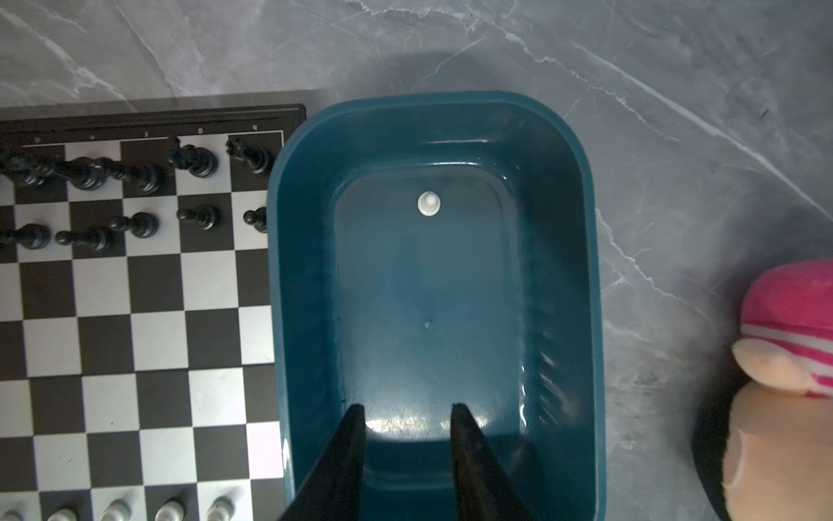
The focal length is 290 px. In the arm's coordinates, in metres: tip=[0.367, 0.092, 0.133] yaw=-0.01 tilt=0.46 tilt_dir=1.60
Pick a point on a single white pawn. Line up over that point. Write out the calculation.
Single white pawn: pixel (428, 204)
Where the gripper would land: (407, 325)
Gap right in the image ≈ 0.015 m
Gap up in the image ≈ 0.081 m
Image right, in the arm's axes = (cos(yaw), sin(yaw)) = (cos(-0.01), sin(-0.01)) = (1.000, -0.010)
Image up, in the arm's axes = (-sin(yaw), cos(yaw)) = (0.010, 1.000)
Move = gap right · image right + gap up · image up = 0.015 · (1.000, -0.010) + 0.081 · (0.010, 1.000) = (0.016, 0.081) m
New position = tip + move = (0.367, 0.092) + (0.016, 0.081) = (0.383, 0.173) m
Length of the move = √(0.016² + 0.081²) = 0.083 m
Lined up to begin with (within 0.02 m)? 0.083 ≥ 0.02, so no
